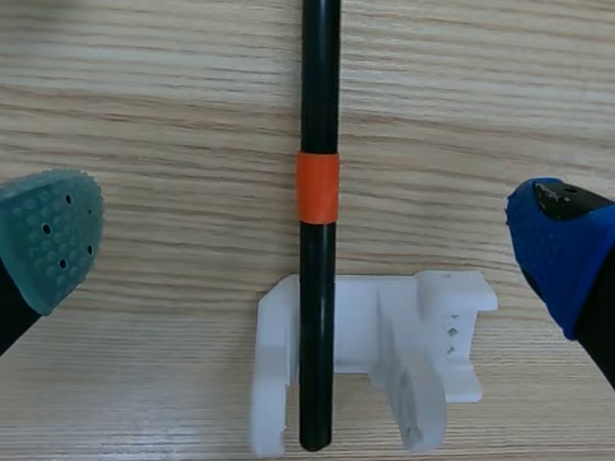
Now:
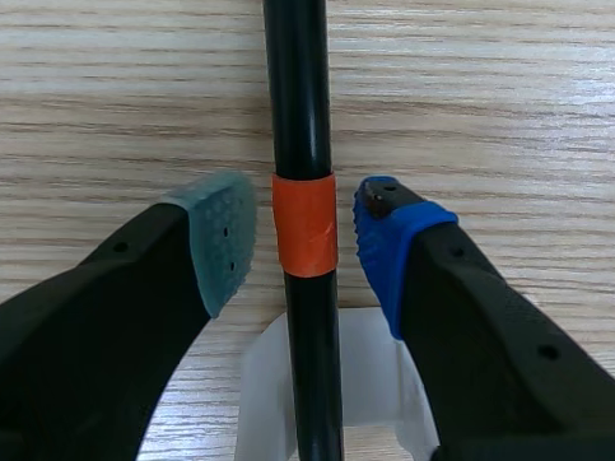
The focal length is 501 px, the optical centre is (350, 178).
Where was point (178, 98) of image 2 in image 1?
[229, 104]
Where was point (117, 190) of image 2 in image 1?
[176, 169]
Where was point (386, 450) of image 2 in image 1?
[362, 407]
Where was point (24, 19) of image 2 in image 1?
[131, 42]
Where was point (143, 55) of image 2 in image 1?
[209, 72]
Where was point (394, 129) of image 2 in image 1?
[379, 135]
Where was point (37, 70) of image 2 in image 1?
[133, 77]
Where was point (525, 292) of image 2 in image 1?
[474, 270]
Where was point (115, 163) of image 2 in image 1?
[177, 148]
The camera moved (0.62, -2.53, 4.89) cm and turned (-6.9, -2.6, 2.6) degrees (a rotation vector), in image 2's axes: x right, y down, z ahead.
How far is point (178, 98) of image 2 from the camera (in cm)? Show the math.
In image 1: (229, 104)
Lens distortion: small
Without the rotation = (229, 104) rotated by (6.9, 2.6, -2.6) degrees = (246, 47)
Disparity in x = 246 − 178 = 68 px
Pixels from centre = 246 − 350 = -104 px
Depth = (focal length × move right − pixels from centre × move ahead) ÷ disparity = (501 × 0.62 − (-104) × 4.89) ÷ 68 = (310.62 − (-508.56)) ÷ 68 = 819.18 ÷ 68 = 12.0 cm
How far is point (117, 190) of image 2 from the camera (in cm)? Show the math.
In image 1: (176, 169)
Lens distortion: small
Without the rotation = (176, 169) rotated by (6.9, 2.6, -2.6) degrees = (198, 116)
Disparity in x = 198 − 117 = 81 px
Pixels from centre = 198 − 350 = -152 px
Depth = (focal length × move right − pixels from centre × move ahead) ÷ disparity = (501 × 0.62 − (-152) × 4.89) ÷ 81 = (310.62 − (-743.28)) ÷ 81 = 1053.9 ÷ 81 = 13.0 cm
